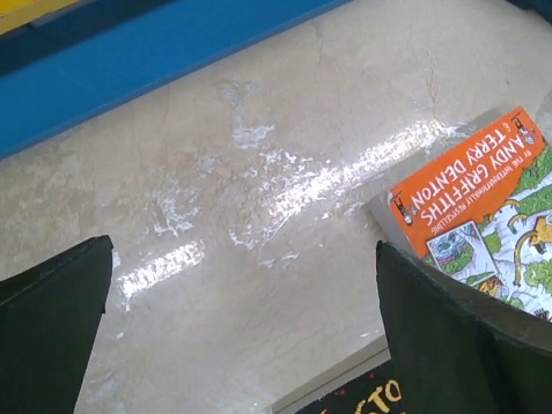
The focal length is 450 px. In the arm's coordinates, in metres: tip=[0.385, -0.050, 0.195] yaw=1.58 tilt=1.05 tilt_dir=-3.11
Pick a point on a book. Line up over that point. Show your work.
Book: at (497, 213)
Going straight down, the gripper lands at: (261, 260)
Error right in the image ≈ 0.161 m
Error up in the image ≈ 0.031 m
Image right, in the arm's axes = (cos(yaw), sin(yaw)) = (cos(1.58), sin(1.58)) = (-0.009, 1.000)
Image up, in the arm's axes = (-sin(yaw), cos(yaw)) = (-1.000, -0.009)
Move = error right × image right + error up × image up = 0.161 × (-0.009, 1.000) + 0.031 × (-1.000, -0.009) = (-0.032, 0.161) m
Target = tip + move = (0.385, -0.050) + (-0.032, 0.161) = (0.353, 0.111) m
Length of the move = √((-0.032)² + 0.161²) = 0.164 m
Lined up already (within 0.02 m)? 0.164 ≥ 0.02, so no
